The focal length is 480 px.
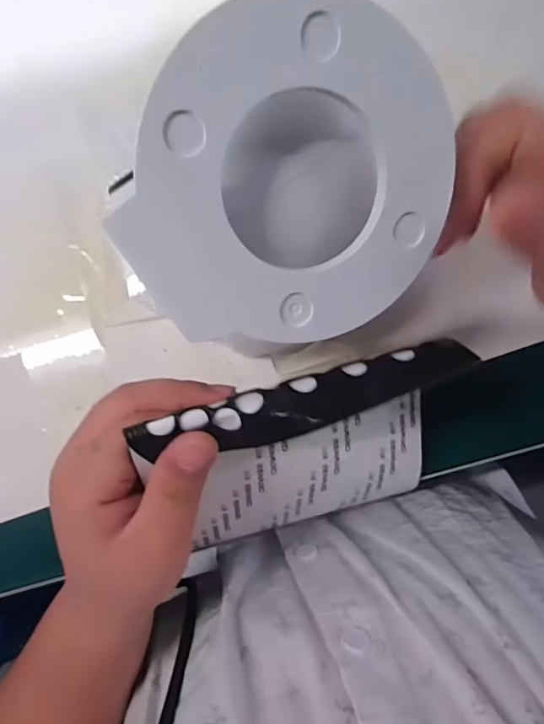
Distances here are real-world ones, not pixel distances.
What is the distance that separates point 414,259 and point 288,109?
0.059 meters

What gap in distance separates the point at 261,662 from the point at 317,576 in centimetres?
5.9

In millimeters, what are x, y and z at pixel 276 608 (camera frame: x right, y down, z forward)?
(2, 121, 234)

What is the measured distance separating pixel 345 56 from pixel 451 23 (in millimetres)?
195

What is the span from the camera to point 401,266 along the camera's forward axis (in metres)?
0.156

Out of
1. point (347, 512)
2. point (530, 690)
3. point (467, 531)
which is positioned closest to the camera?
point (530, 690)

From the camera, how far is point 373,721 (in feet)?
0.591

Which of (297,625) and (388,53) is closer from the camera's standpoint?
(388,53)

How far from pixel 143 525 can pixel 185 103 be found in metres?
0.144

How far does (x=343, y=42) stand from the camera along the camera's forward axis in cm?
12.9

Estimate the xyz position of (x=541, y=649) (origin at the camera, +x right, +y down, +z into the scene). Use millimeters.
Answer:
(107, 115, 189)

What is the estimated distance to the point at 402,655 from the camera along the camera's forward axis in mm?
206

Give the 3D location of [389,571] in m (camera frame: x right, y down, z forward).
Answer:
(0.061, 0.109, 0.247)

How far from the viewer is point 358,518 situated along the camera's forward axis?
30.9cm

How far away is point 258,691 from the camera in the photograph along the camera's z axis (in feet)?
0.660

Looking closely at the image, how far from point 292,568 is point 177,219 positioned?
0.212 m

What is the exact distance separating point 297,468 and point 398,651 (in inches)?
3.54

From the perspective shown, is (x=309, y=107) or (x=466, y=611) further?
(x=466, y=611)

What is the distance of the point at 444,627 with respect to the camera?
0.690 feet

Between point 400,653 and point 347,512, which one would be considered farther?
point 347,512

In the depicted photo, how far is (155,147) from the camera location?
0.127 m

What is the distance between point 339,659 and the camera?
0.663 ft

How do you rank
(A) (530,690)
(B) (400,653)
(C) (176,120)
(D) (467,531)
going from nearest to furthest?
(C) (176,120)
(A) (530,690)
(B) (400,653)
(D) (467,531)
